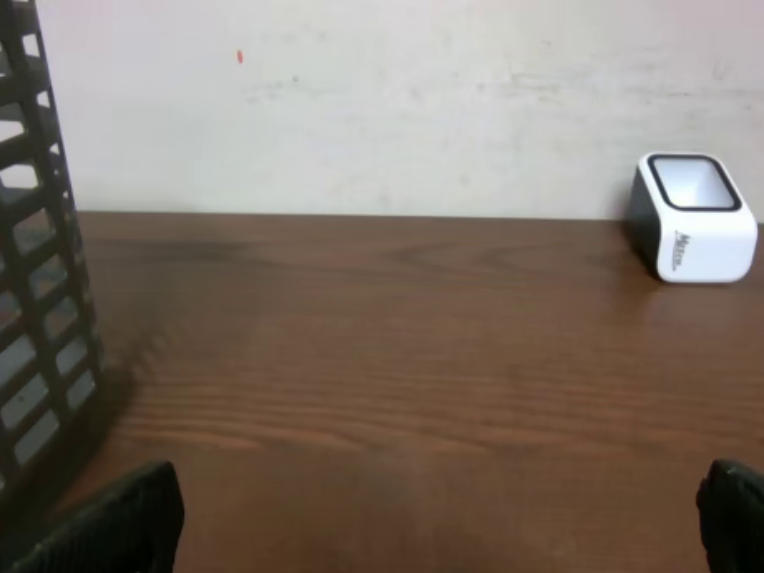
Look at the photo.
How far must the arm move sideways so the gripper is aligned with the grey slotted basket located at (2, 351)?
left 0.190 m
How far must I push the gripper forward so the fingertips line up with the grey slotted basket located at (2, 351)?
0.129 m
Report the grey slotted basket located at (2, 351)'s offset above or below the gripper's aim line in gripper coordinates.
down 0.051 m
